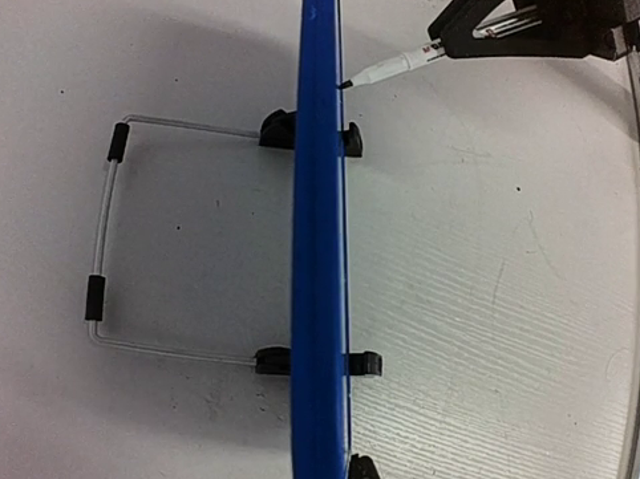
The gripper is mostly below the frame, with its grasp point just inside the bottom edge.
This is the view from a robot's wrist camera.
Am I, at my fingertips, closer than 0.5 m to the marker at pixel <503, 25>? Yes.
